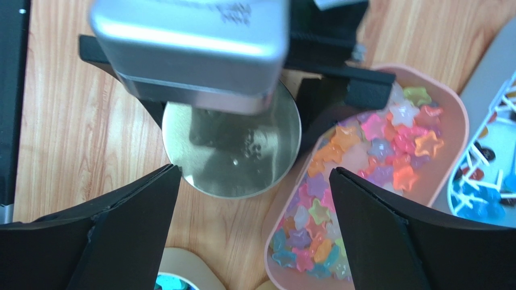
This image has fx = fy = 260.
**Question:** Are my fingertips within 30 cm of the pink tray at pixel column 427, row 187? Answer yes or no.
**Answer:** Yes

